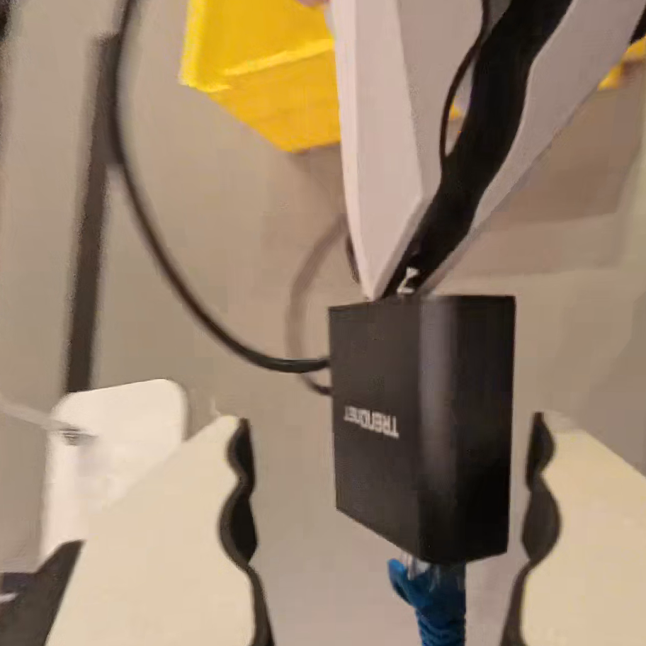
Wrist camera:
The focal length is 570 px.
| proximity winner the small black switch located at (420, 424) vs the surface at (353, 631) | The small black switch located at (420, 424). |
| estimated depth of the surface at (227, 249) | 21.5 in. |
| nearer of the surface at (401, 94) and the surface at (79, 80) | The surface at (401, 94). |
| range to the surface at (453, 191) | 4.9 in. |
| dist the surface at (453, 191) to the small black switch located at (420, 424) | 2.0 in. |
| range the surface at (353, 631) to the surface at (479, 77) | 14.0 in. |
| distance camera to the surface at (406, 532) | 4.2 in. |
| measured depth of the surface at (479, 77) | 5.0 in. |
